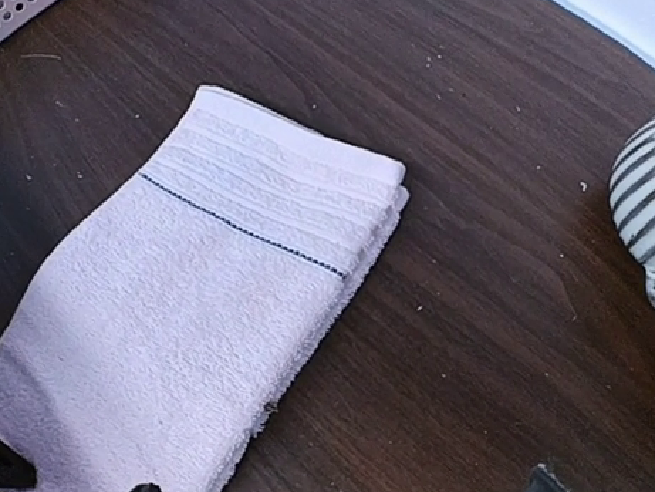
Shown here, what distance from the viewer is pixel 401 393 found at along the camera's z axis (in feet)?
0.76

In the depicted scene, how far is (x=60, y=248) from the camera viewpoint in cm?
27.3

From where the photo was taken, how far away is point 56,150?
0.31m

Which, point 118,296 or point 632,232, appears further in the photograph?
point 118,296

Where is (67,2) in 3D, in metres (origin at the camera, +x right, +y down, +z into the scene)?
(-0.260, -0.244, 0.392)

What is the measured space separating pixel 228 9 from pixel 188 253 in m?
0.22

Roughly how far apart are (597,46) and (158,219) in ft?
1.17

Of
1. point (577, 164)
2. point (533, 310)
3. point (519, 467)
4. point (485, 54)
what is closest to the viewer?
point (519, 467)

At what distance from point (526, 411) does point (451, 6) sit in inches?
12.07

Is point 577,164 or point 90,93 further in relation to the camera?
point 90,93

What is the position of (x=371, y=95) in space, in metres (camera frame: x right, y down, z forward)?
(0.029, -0.100, 0.310)

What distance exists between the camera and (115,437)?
0.736ft

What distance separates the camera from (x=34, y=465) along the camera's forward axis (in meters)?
0.21

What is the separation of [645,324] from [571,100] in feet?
0.54

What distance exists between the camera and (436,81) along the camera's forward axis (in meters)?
0.31

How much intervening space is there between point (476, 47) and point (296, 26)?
0.14m

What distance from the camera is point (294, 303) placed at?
0.24 m

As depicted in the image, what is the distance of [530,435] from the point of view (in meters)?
0.22

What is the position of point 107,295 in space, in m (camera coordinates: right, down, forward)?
(-0.128, 0.028, 0.260)

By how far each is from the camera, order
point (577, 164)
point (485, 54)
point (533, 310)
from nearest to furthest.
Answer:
point (533, 310)
point (577, 164)
point (485, 54)

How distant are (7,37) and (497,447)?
0.54 meters

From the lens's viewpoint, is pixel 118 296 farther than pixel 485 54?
No

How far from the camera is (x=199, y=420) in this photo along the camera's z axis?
226mm
